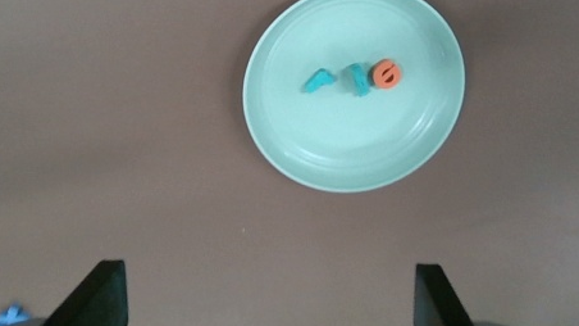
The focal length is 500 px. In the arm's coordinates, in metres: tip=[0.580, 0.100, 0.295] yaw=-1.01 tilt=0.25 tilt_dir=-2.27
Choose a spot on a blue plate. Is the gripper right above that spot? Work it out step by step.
Blue plate: at (337, 140)
Where the gripper would land: (264, 51)
Gap right in the image: about 0.065 m
Gap up in the image: about -0.095 m
Image right, in the arm's axes = (cos(yaw), sin(yaw)) = (cos(-1.01), sin(-1.01)) = (0.532, -0.847)
Image up, in the arm's axes = (-sin(yaw), cos(yaw)) = (0.847, 0.532)
Move = gap right * image right + gap up * image up = 0.065 * (0.532, -0.847) + (-0.095) * (0.847, 0.532) = (-0.046, -0.106) m
Goal = tip + move = (0.580, 0.100) + (-0.046, -0.106) = (0.534, -0.006) m
Length of the move = sqrt((-0.046)^2 + (-0.106)^2) = 0.116 m
Lined up (within 0.02 m)? 0.116 >= 0.02, so no
